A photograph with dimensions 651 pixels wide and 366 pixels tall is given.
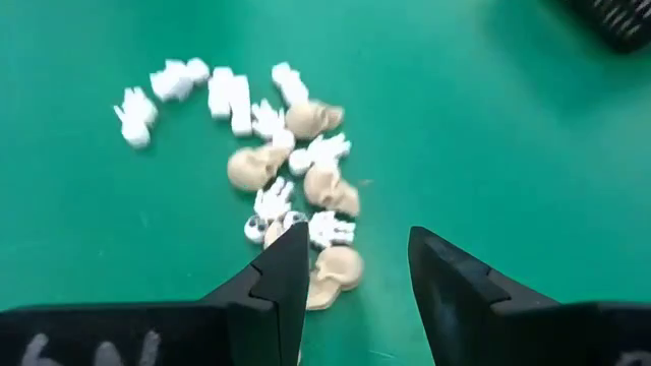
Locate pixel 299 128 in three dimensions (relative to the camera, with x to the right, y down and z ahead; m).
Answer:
(-0.017, -0.031, 0.187)

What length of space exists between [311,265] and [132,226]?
8.9 centimetres

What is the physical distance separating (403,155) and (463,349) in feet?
0.433

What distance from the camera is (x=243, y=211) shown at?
0.168 metres

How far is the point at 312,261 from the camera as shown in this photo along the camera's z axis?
16.0 cm

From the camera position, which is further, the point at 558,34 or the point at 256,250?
the point at 558,34

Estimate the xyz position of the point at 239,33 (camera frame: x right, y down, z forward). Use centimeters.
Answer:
(-6.4, -10.7, 23.3)

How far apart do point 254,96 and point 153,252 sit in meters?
0.107

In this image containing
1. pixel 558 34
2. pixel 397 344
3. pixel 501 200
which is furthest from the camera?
pixel 558 34

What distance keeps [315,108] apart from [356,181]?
48mm

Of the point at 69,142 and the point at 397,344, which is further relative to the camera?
the point at 69,142

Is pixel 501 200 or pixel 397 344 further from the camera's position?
pixel 501 200

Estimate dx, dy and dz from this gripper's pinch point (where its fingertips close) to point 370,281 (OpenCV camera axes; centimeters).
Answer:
(0.9, 2.7, 4.6)

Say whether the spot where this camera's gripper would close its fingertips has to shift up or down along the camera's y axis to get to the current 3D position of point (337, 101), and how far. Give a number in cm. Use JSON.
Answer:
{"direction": "up", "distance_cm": 7.0}

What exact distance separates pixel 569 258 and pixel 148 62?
0.891 ft

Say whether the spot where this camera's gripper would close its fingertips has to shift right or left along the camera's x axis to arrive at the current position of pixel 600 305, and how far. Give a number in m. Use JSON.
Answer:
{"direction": "right", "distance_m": 0.022}

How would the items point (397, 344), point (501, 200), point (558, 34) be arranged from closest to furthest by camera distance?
point (397, 344) → point (501, 200) → point (558, 34)

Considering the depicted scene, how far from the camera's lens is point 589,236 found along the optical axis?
0.170 m

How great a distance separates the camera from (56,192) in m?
0.167

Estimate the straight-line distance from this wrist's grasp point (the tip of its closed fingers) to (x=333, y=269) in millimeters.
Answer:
50

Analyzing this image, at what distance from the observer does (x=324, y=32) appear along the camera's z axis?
9.33 inches

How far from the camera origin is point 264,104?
0.198 metres

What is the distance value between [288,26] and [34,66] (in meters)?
0.166

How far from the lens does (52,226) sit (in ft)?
0.518

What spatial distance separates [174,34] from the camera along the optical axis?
0.753 feet

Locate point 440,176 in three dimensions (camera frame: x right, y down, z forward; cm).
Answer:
(6.3, -0.4, 18.5)

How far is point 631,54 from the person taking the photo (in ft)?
0.792
